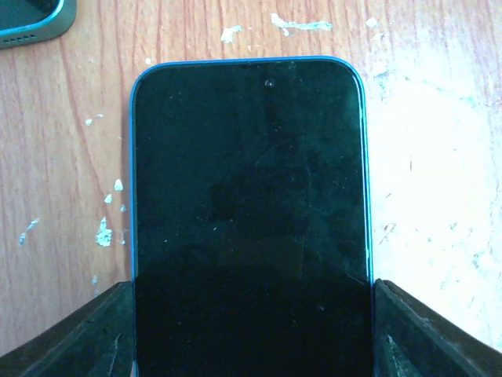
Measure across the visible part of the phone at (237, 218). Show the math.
True size ≈ 7.2 cm
Endpoints: (132, 222), (369, 215)
Apparent size = √((369 − 132)² + (222 − 215)²) = 237 px
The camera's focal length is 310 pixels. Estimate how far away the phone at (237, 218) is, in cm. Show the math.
Depth = focal length × true size / apparent size = 310 × 7.2 / 237 = 9.4 cm
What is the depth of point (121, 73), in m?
0.10
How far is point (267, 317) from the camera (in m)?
0.09
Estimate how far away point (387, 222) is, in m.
0.10
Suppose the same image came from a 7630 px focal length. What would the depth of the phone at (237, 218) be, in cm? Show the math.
Depth = focal length × true size / apparent size = 7630 × 7.2 / 237 = 231.8 cm
